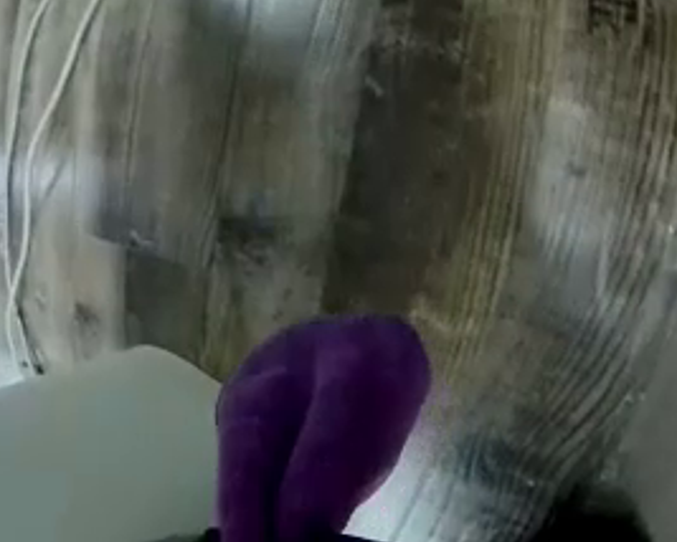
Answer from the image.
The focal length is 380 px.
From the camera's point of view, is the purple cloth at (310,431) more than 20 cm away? nope
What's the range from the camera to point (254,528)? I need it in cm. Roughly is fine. 9 cm
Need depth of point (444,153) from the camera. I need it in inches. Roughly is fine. 9 in
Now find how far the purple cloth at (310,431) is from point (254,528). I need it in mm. 32 mm
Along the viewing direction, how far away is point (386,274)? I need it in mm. 239 mm
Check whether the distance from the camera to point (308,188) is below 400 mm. yep
